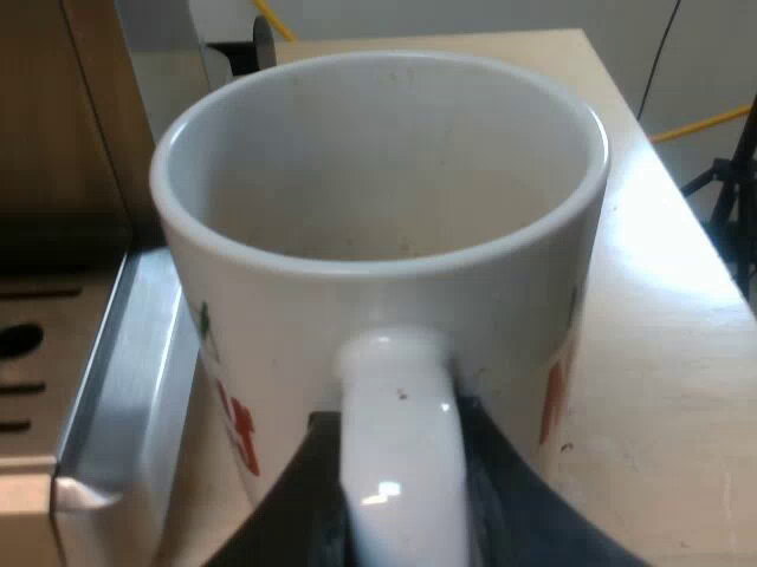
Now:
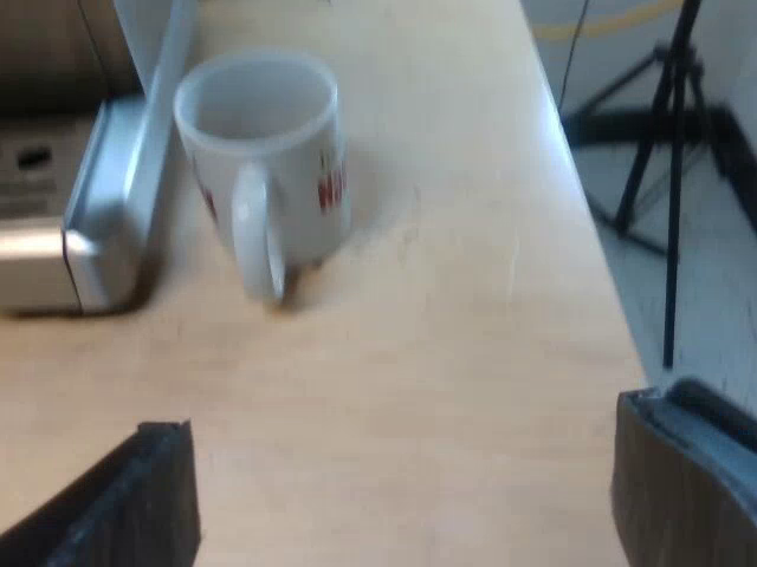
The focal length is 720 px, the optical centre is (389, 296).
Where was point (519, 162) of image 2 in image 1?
[690, 335]
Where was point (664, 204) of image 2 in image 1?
hidden
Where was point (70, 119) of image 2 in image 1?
[74, 282]
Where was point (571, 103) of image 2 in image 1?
hidden
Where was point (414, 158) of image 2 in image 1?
hidden
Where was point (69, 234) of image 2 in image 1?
[61, 480]
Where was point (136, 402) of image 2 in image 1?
out of view
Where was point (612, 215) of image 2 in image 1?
hidden
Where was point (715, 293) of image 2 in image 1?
out of view
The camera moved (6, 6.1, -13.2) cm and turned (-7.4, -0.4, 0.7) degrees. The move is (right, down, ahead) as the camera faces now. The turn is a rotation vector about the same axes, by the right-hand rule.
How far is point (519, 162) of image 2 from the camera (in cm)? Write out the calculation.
Same point in image 1: (690, 335)
Lens distortion: small
Without the rotation = (690, 335) rotated by (7.4, 0.4, -0.7) degrees = (696, 238)
Parallax in x = 696 - 519 = 177 px
Pixels from centre = 696 - 389 = 307 px
Depth = (focal length × move right - pixels from centre × move ahead) / parallax = (720 × 6 - 307 × (-13.2)) / 177 = (4320 - (-4052.4)) / 177 = 8372.4 / 177 = 47.3 cm
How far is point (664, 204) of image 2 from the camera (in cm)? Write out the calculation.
Same point in image 1: hidden, so can't triangulate
Depth ≈ 153.5 cm
